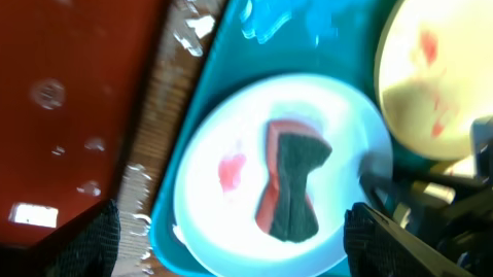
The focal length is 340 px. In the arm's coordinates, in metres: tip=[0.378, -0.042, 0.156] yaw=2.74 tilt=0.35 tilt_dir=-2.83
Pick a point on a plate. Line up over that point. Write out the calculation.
Plate: at (469, 65)
Spot straight below the gripper: (174, 94)
Gap right in the picture ≈ 0.267 m
Gap up in the picture ≈ 0.017 m
Picture right, in the arm's axes = (cos(yaw), sin(yaw)) = (cos(2.74), sin(2.74)) = (-0.920, 0.391)
Picture up, in the arm's axes = (-sin(yaw), cos(yaw)) = (-0.391, -0.920)
Move = gap right · picture right + gap up · picture up = 0.267 · (-0.920, 0.391) + 0.017 · (-0.391, -0.920) = (-0.252, 0.089) m
Target = tip + move = (0.378, -0.042) + (-0.252, 0.089) = (0.126, 0.047) m
Length of the move = √((-0.252)² + 0.089²) = 0.267 m
Lined up before moving (within 0.02 m)? 0.267 ≥ 0.02, so no
